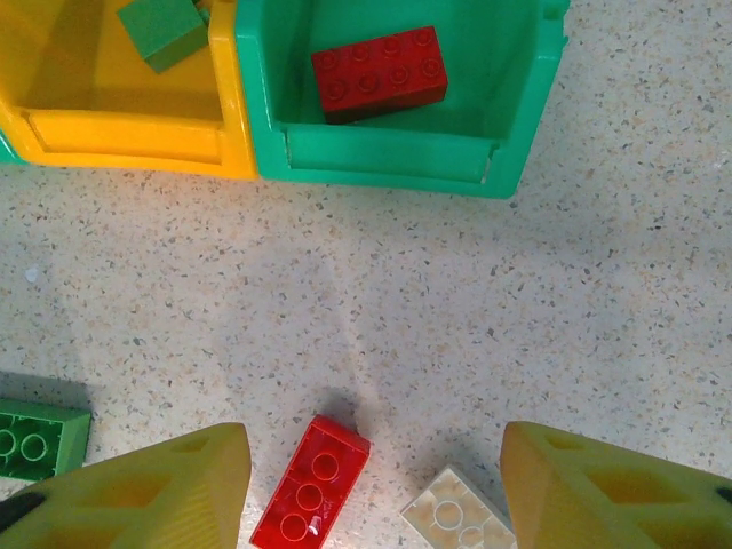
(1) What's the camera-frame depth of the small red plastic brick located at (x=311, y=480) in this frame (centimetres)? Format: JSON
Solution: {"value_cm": 21.0}
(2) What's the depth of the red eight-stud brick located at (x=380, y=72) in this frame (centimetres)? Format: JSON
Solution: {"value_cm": 22.1}
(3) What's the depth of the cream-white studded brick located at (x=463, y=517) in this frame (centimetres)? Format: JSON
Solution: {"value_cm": 20.5}
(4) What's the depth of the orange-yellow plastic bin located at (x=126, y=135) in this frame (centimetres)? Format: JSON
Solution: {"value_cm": 20.9}
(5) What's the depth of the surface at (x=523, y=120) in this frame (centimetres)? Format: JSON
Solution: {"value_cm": 18.0}
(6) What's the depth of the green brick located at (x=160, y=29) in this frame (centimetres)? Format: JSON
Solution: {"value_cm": 23.3}
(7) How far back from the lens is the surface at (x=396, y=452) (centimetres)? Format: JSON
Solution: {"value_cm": 23.0}
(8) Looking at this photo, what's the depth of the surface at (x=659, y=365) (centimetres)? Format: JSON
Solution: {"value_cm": 22.5}
